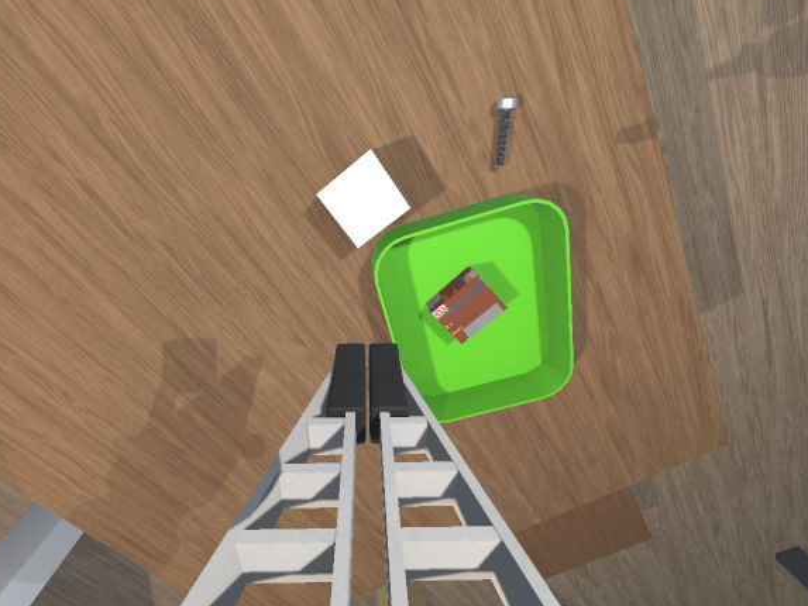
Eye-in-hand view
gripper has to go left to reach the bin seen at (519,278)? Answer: Nope
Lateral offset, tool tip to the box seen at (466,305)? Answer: Right: 10.8 cm
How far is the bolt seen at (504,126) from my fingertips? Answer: 32.2 cm
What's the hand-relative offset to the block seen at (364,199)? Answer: Left: 0.1 cm, then up: 1.6 cm, then forward: 23.3 cm
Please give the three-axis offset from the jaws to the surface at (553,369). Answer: Right: 23.1 cm, then down: 18.9 cm, then forward: 26.9 cm
